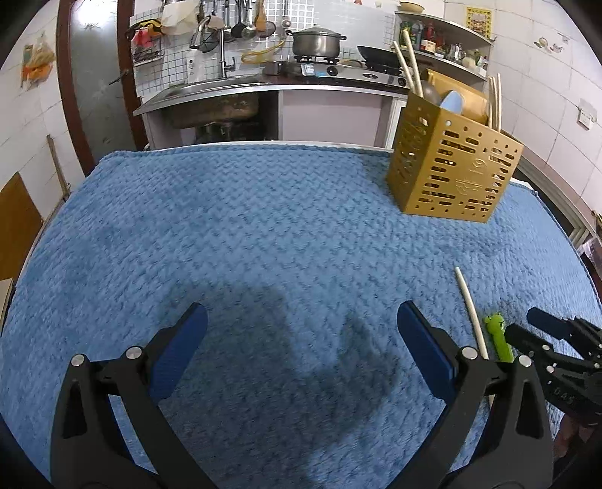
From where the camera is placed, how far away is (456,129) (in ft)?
0.556

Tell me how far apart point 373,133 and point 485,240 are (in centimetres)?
110.5

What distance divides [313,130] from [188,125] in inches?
23.28

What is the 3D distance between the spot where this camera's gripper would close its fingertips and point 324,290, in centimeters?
4.9

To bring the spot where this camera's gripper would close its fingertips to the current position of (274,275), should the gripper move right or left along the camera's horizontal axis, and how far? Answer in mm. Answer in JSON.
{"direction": "left", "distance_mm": 21}

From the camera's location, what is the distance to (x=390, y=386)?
12.4cm

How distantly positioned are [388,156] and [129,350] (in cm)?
39.5

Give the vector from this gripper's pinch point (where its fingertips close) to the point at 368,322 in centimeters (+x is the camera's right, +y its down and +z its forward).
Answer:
(5.0, 2.6, 2.8)

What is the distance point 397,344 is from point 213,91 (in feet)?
3.168

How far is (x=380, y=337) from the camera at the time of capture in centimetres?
15.0

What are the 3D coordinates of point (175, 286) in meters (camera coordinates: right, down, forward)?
(-0.102, 0.038, 0.168)

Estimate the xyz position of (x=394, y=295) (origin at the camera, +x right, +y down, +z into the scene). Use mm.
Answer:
(77, 46, 175)

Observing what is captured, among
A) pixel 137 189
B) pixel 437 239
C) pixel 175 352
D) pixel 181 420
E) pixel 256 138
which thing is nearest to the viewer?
pixel 175 352

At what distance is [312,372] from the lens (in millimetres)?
132

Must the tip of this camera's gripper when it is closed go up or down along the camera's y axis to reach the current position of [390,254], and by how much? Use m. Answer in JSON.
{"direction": "up", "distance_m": 0.021}

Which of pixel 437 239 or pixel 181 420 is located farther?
pixel 437 239

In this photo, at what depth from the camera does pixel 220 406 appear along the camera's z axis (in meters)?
0.111

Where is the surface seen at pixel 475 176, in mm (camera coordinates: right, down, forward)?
(201, -73, 205)

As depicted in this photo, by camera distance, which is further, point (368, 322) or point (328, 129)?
point (328, 129)

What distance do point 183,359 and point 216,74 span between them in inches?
58.56

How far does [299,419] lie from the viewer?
11.0 centimetres

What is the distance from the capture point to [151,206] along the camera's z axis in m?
0.235

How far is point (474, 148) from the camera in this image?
0.591 feet

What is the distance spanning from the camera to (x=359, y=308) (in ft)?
0.546

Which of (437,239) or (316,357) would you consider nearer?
(316,357)

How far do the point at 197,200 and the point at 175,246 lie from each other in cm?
6.9

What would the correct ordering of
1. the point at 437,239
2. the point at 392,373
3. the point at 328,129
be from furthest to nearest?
the point at 328,129
the point at 437,239
the point at 392,373
